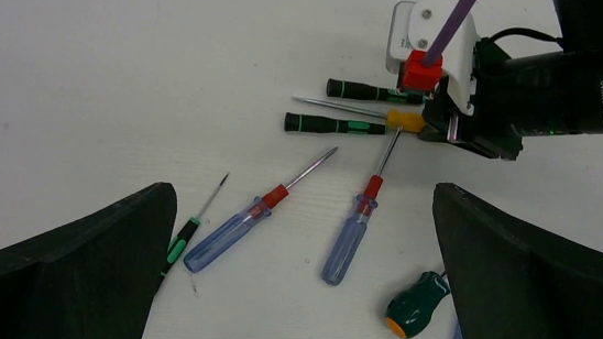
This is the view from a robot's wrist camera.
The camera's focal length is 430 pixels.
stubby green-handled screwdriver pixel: 416,304
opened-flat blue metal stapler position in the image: opened-flat blue metal stapler not visible
